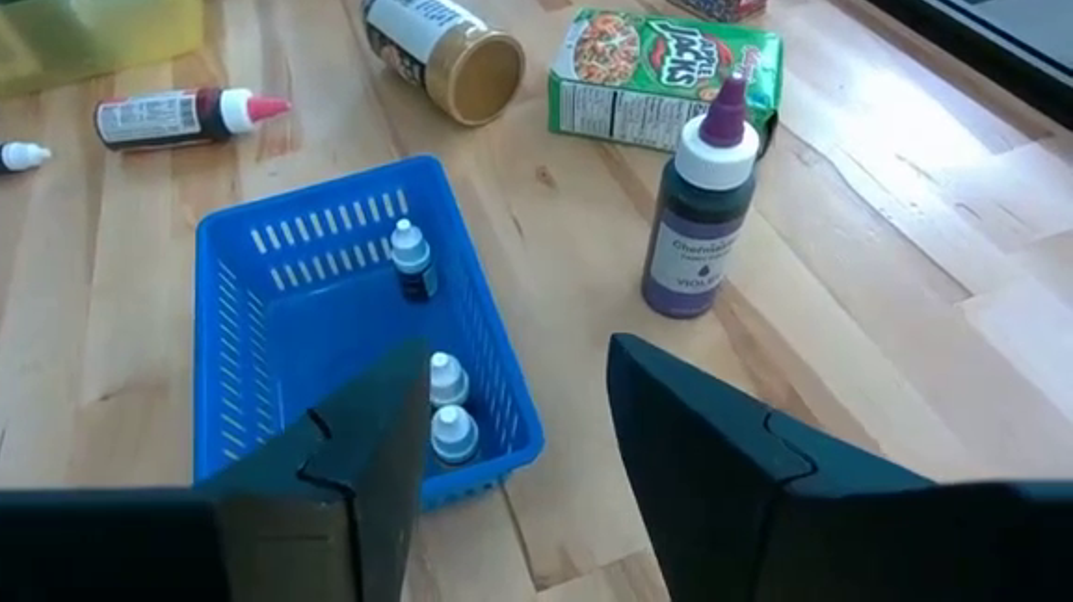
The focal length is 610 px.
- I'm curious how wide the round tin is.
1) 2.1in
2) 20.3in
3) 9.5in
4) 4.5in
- 1
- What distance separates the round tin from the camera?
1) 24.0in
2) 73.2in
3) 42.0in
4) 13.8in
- 4
